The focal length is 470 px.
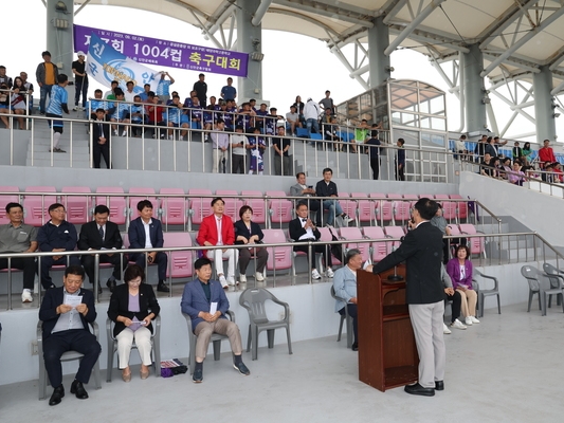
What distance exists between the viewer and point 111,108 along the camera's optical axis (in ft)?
33.9

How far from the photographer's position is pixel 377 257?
7.39 m

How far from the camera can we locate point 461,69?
22.3 m

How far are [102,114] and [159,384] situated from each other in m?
6.43

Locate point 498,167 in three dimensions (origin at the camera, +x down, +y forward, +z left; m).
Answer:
(-1.17, 12.34, -5.77)

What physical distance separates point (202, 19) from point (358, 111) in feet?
25.3

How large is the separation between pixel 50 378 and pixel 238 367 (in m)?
1.64

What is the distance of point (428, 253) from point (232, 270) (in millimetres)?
2922

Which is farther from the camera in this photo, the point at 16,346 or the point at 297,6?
the point at 297,6

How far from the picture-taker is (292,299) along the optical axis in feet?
19.1

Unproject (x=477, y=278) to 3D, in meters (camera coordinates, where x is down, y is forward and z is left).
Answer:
(1.11, 7.68, -3.24)

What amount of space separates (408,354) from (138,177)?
5.89 meters

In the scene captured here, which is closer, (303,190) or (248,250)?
(248,250)

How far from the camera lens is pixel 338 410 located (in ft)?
11.7

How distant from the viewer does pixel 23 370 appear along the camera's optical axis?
176 inches

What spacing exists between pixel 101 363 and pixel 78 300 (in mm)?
803

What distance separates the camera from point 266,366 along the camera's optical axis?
4.77 metres

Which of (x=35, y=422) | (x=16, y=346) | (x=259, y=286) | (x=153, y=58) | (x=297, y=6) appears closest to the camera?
(x=35, y=422)

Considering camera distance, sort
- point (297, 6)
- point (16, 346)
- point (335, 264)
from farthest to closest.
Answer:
point (297, 6) > point (335, 264) > point (16, 346)

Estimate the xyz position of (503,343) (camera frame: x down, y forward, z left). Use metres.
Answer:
(1.55, 5.44, -2.60)

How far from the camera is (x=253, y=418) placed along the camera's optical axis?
345cm

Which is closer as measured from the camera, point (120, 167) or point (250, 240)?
point (250, 240)

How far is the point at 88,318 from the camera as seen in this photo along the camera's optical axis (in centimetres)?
435
